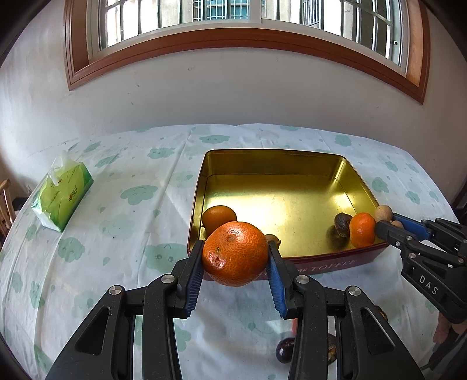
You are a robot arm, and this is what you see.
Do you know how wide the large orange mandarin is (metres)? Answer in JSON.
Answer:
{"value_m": 0.039}
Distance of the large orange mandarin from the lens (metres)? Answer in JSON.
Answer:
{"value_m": 0.094}
